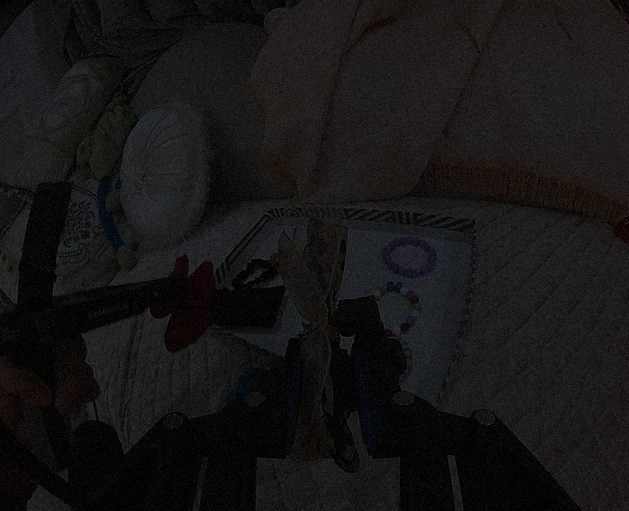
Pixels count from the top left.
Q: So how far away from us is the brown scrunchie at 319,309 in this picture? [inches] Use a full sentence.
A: The brown scrunchie at 319,309 appears at a camera distance of 4.5in.
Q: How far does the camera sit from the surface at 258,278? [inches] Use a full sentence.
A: The depth of the surface at 258,278 is 14.4in.
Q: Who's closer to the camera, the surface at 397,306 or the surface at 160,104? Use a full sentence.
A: In this photo, of the surface at 397,306 and the surface at 160,104, the one closer to the camera is the surface at 397,306.
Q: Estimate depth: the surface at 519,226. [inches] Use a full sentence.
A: In camera coordinates, the surface at 519,226 has a depth of 11.7in.
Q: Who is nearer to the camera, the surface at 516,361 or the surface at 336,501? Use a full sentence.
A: In the comparison between the surface at 516,361 and the surface at 336,501, the closer to the camera is the surface at 336,501.
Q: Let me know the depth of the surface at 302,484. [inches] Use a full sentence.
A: From the viewpoint of this photo, the surface at 302,484 is 6.6in away.
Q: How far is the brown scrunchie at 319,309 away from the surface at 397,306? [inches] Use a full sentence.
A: The Euclidean distance from the brown scrunchie at 319,309 to the surface at 397,306 measures 7.3in.
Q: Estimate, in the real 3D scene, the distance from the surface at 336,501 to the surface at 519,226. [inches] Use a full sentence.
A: Taking depth into account, the surface at 336,501 and the surface at 519,226 are 15.5in apart.
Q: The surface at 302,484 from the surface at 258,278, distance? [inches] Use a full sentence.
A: Measured in 3D, the distance from the surface at 302,484 to the surface at 258,278 is 10.4in.
